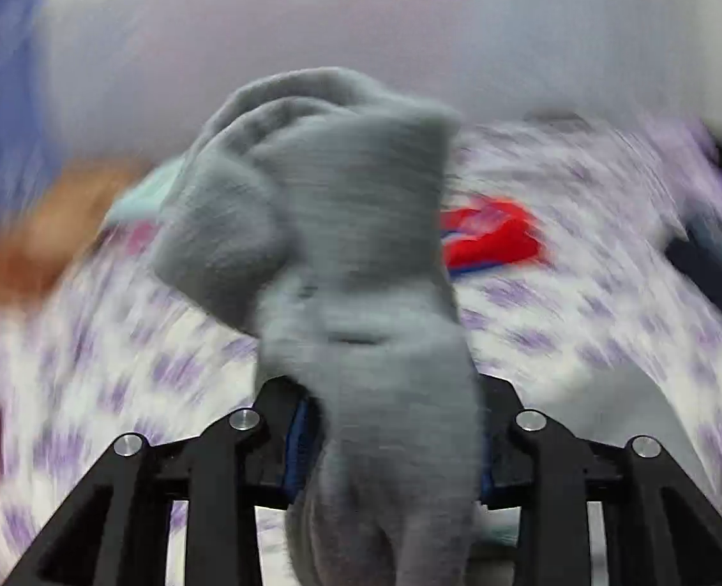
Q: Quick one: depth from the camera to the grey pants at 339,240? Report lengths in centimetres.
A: 9.3 centimetres
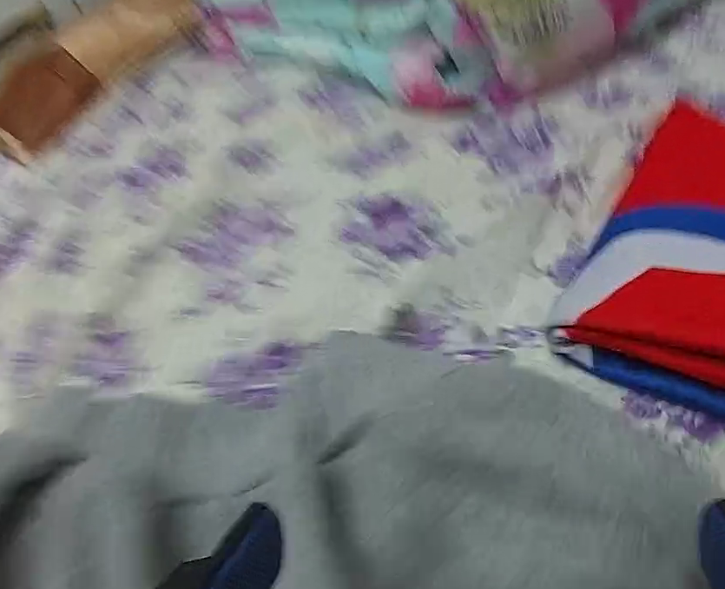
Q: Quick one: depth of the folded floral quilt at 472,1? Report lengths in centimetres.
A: 28.6 centimetres
